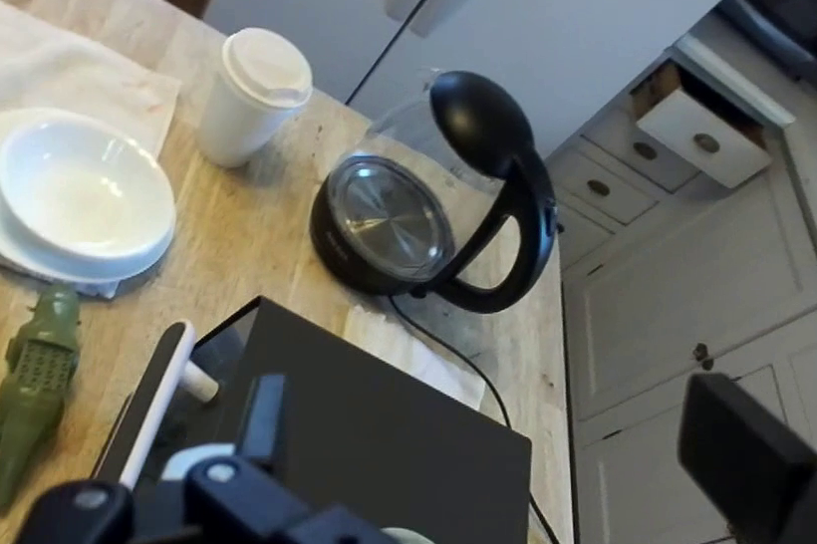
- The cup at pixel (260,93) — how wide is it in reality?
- My estimate is 7.7 centimetres.
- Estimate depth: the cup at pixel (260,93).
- Roughly 65.1 centimetres from the viewpoint.
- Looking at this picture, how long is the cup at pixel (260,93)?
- Around 13.2 centimetres long.
